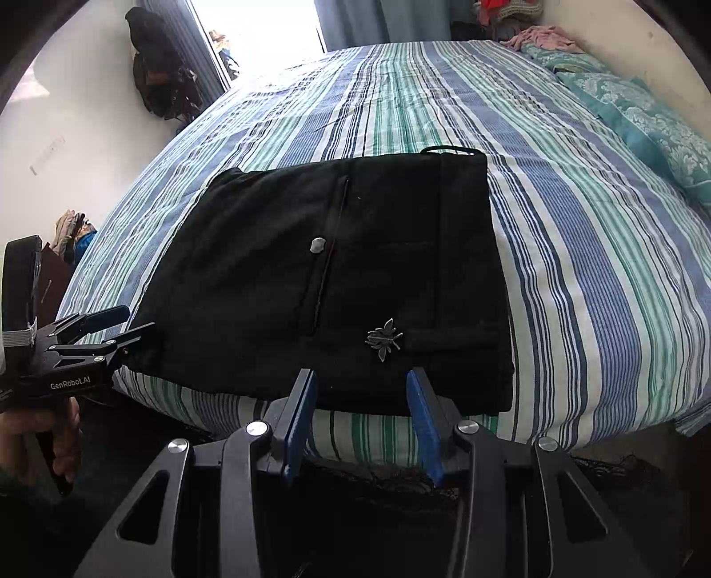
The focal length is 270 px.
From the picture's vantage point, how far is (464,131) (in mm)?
337

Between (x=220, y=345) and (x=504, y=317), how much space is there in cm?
17.1

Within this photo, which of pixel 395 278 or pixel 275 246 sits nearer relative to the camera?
pixel 395 278

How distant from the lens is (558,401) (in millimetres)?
143

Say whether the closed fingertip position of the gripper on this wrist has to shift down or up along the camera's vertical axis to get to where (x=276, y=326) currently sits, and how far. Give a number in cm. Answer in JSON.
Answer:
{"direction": "up", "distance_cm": 2.5}

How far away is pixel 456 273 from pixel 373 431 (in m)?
0.11

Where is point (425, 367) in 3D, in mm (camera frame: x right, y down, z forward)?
(32, 29, 127)

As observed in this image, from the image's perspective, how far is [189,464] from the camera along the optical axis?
0.05 meters

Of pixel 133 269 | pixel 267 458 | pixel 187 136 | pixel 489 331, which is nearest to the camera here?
pixel 267 458

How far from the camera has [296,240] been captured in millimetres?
180

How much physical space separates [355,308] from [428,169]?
11.5 cm

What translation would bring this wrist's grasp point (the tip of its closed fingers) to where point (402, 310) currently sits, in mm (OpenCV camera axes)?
(21, -34, 11)

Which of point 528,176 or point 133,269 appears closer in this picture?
point 528,176

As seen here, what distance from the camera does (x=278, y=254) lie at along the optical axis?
17.9 cm

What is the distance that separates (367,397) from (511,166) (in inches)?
12.59

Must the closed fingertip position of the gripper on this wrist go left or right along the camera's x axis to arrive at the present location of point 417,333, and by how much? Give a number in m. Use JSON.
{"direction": "right", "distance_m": 0.028}

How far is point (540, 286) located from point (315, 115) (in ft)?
1.70

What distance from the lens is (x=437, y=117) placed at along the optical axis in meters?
0.38

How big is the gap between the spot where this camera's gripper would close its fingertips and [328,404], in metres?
0.03

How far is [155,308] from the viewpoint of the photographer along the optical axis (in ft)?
0.64

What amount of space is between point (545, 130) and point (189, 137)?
100.0 centimetres

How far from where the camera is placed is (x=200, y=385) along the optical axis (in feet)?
0.51

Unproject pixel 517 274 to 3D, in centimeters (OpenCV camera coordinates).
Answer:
(12.5, -2.5, 19.1)

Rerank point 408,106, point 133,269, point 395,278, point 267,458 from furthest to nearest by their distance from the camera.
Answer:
point 408,106 → point 133,269 → point 395,278 → point 267,458

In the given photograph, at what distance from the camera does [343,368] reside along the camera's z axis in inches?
5.33

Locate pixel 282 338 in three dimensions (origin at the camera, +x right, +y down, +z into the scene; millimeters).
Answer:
(-44, 18, 151)

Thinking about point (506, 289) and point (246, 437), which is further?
point (506, 289)
